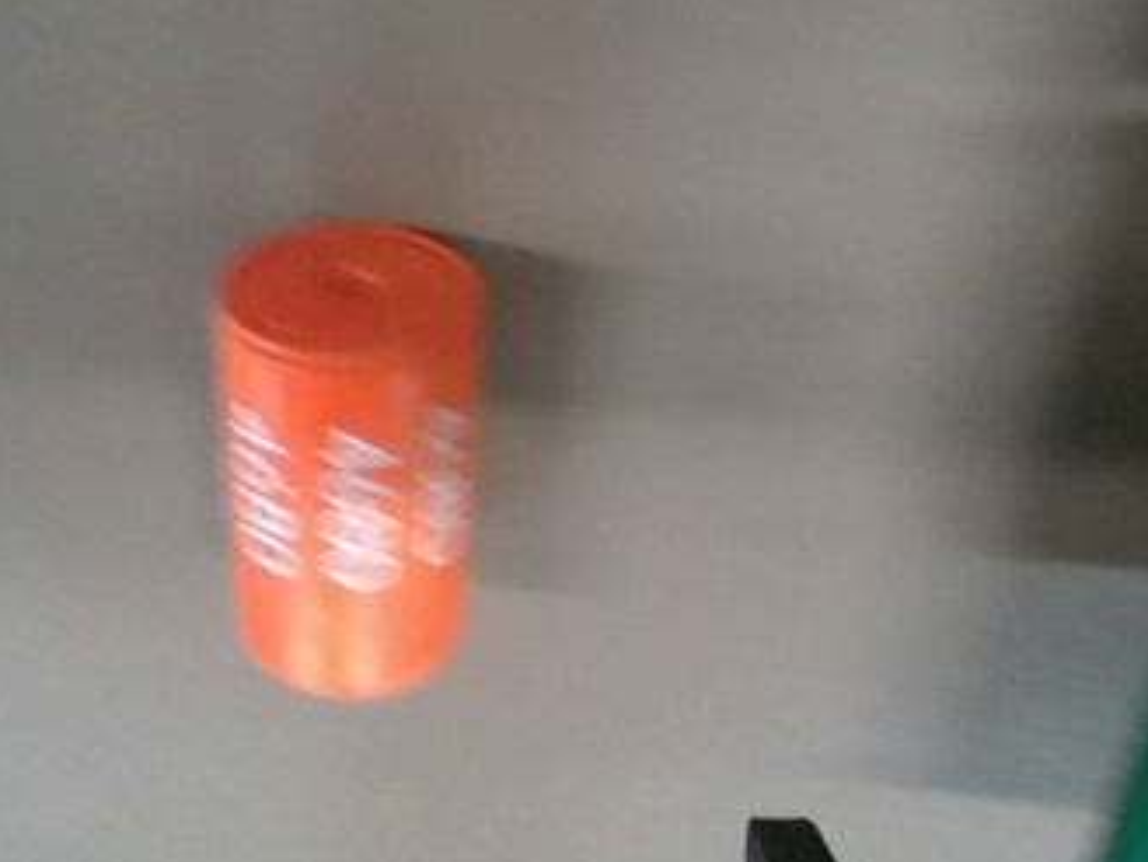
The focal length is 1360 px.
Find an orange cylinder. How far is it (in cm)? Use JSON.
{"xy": [350, 455], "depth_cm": 23.0}
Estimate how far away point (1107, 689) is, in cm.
28.2
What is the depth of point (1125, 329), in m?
0.238
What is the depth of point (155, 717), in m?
0.343
